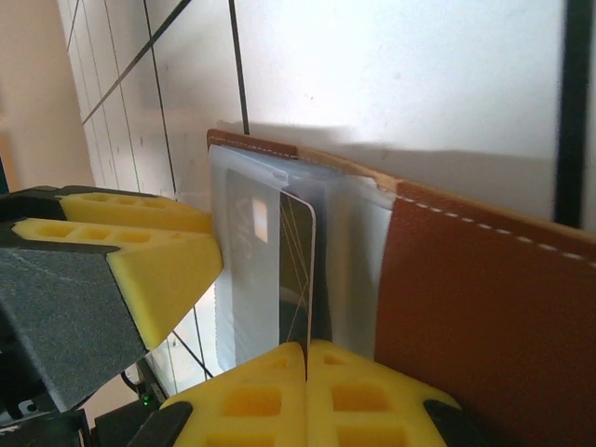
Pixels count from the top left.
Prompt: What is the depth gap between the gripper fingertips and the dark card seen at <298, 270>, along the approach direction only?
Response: 0.8cm

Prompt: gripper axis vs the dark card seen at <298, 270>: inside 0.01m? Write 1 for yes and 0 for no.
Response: 0

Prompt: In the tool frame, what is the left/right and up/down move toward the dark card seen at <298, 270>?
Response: 0.2cm left, then 2.3cm up

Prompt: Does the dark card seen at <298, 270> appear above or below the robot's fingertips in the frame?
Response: above

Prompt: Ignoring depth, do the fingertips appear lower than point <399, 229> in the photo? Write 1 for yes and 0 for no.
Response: 1

